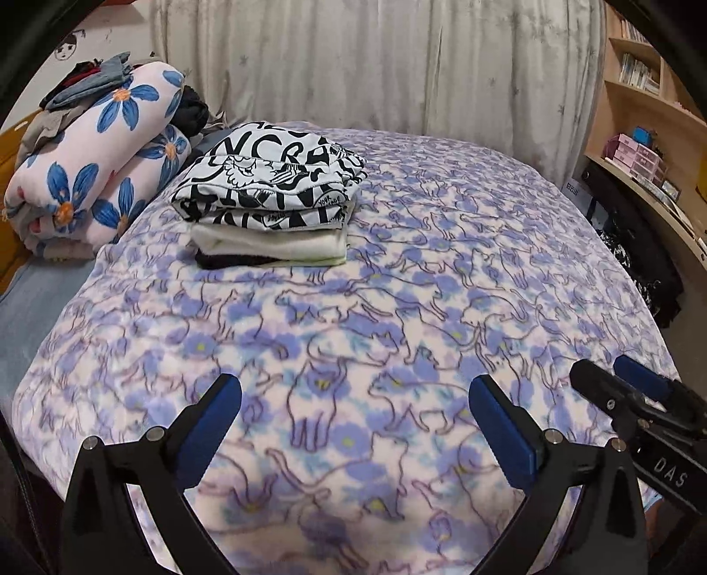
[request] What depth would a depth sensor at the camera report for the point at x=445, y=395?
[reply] 29.8 centimeters from the camera.
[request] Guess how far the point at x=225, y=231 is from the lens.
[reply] Roughly 39.4 centimeters.
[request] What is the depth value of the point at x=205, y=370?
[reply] Its depth is about 29.7 centimeters.
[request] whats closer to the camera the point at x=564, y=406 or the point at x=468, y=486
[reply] That would be the point at x=468, y=486.
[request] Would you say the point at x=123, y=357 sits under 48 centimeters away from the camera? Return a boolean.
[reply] true
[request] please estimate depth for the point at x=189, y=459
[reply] I'd say 6.4 centimeters.
